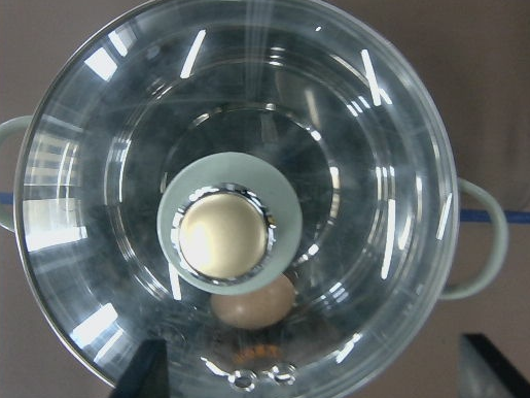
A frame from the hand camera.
Are the gripper and the tan egg seen at [253, 302] aligned to within 2 centimeters?
no
